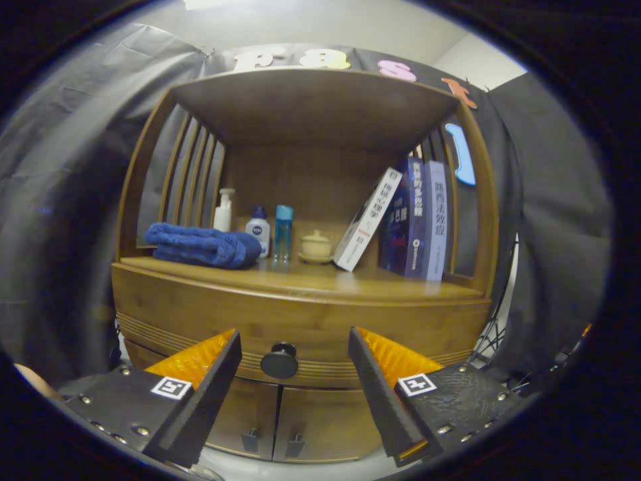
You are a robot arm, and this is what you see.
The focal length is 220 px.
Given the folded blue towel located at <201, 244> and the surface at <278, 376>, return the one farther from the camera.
The folded blue towel located at <201, 244>.

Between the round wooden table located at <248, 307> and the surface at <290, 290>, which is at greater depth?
No round wooden table in this image.

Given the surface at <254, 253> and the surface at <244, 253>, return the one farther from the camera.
The surface at <254, 253>.

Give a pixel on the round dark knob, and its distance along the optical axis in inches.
<279, 361>, 7 inches

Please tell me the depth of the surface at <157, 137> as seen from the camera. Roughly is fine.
~10 inches.

